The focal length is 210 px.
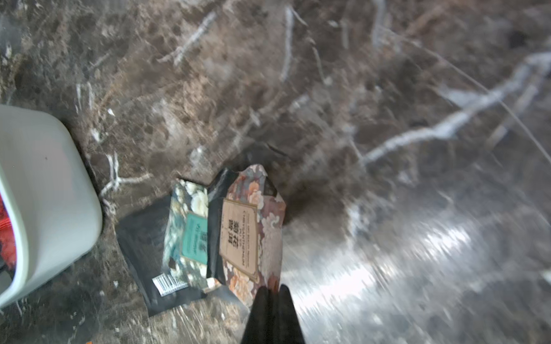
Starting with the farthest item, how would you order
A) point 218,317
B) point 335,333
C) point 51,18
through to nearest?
1. point 51,18
2. point 218,317
3. point 335,333

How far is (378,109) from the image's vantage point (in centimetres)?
12.5

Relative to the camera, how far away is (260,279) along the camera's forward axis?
3.66 inches

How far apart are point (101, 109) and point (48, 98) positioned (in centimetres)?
8.3

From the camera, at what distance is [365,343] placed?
0.14 m

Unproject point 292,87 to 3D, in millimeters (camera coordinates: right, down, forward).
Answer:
(11, -52, 139)

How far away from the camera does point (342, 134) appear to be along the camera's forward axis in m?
0.13

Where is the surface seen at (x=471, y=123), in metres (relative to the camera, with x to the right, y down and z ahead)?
(0.102, -0.024, 0.112)

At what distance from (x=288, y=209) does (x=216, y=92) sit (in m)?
0.10

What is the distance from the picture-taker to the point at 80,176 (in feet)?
0.64

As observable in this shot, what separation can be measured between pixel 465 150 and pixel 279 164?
0.10m

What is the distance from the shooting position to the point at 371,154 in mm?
128

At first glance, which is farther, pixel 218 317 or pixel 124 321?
pixel 124 321

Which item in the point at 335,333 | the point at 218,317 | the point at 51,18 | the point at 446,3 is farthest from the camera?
the point at 51,18

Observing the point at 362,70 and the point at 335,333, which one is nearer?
the point at 362,70

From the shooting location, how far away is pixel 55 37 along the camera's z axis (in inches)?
8.12

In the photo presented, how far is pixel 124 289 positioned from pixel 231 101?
211 mm

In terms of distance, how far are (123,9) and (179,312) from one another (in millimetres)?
254

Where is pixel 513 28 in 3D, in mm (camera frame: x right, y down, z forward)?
(113, -64, 104)

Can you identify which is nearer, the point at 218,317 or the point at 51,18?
the point at 218,317

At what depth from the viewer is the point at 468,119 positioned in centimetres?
11.3

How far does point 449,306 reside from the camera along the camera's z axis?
0.406 ft

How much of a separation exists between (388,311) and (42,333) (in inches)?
16.82
